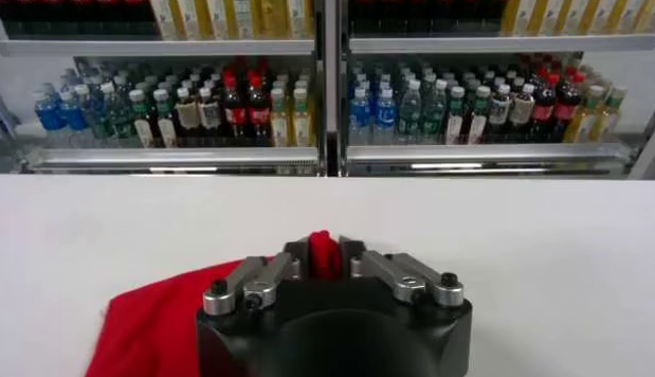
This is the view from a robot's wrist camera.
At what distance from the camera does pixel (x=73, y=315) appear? 20 cm
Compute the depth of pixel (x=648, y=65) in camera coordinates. 112 cm
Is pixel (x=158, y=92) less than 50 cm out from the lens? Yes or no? no
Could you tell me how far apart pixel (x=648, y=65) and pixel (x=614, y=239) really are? 130 cm
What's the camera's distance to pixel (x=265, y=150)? 113 cm
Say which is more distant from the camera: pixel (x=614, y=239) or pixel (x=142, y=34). pixel (x=142, y=34)
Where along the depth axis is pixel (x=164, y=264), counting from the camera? 22 cm
